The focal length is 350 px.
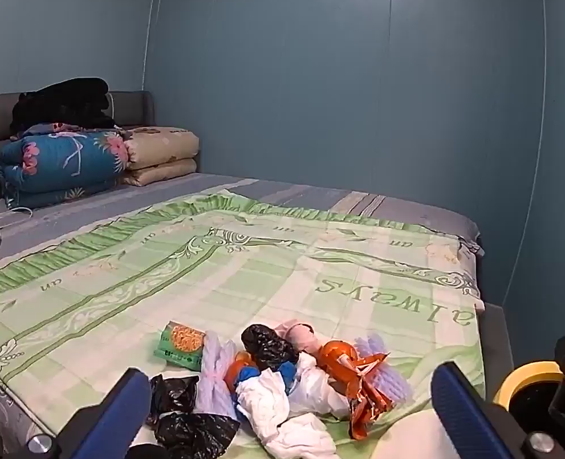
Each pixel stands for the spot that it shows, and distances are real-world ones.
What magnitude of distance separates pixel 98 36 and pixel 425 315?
265.3 centimetres

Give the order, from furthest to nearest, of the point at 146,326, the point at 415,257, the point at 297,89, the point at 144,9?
the point at 144,9 → the point at 297,89 → the point at 415,257 → the point at 146,326

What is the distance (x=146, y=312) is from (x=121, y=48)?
246.9 cm

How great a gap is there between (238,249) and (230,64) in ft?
5.62

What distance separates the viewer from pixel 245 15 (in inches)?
79.39

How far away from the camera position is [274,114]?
209.2cm

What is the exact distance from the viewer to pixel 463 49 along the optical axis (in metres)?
1.50

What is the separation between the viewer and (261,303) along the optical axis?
66.1cm

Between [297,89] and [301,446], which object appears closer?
[301,446]

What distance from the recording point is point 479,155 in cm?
159.7

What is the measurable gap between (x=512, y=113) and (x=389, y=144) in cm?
71.6

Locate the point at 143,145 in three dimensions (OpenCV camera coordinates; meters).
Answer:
(-0.786, -0.496, 1.860)

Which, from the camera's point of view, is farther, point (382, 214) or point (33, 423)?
point (382, 214)

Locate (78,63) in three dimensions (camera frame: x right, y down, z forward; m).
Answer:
(-1.401, -1.201, 1.945)

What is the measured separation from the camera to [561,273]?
0.93 metres

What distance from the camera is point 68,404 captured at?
1.119 feet

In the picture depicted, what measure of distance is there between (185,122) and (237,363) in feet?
7.55

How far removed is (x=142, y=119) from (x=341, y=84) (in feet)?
5.02

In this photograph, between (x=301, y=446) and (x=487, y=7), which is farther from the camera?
(x=487, y=7)

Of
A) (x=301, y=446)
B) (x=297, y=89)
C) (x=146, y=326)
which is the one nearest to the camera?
(x=301, y=446)

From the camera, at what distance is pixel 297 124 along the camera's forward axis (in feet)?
6.68

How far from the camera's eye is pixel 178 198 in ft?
4.87

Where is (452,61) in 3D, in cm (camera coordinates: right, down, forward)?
(88.0, -91.2, 154.5)
